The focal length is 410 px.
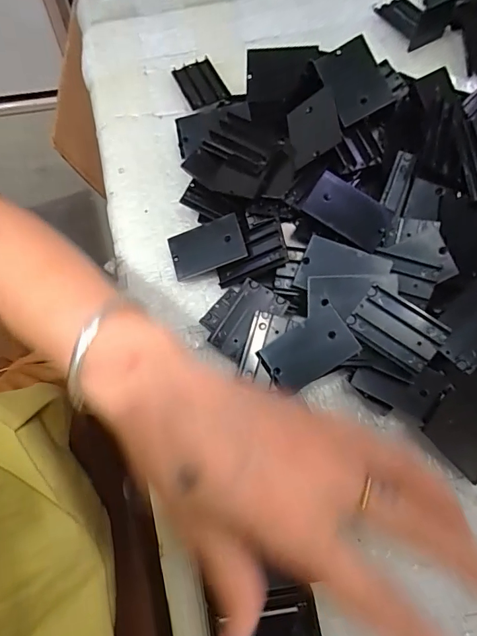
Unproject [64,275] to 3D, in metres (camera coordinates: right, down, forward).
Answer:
(-0.091, -0.022, 0.206)

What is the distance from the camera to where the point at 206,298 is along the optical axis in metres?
0.30

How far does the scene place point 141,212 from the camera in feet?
1.07

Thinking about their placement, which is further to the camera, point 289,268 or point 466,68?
point 466,68

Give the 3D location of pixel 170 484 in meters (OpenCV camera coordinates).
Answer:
(-0.026, 0.064, 0.149)

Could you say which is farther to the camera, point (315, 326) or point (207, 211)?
point (207, 211)

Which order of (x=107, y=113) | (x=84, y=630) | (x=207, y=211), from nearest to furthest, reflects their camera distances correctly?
(x=84, y=630) → (x=207, y=211) → (x=107, y=113)

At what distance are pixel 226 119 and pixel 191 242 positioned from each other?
0.10 m

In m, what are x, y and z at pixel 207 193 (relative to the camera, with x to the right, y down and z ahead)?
(-0.025, -0.092, 0.313)

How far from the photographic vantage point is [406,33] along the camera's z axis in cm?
40.4

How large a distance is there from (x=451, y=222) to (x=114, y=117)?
0.927ft

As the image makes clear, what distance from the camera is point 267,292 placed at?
29.4 cm

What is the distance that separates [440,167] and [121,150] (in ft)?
0.80

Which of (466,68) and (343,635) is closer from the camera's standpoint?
(343,635)

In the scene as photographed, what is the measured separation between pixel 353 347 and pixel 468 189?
12.9 cm

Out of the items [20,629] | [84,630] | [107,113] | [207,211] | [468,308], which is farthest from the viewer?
[107,113]

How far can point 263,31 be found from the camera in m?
0.41

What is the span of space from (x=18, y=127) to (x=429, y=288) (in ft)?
5.20

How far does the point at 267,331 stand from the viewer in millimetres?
281

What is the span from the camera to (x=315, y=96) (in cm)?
30.9

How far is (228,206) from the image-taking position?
0.31 meters

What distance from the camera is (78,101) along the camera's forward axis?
2.562ft
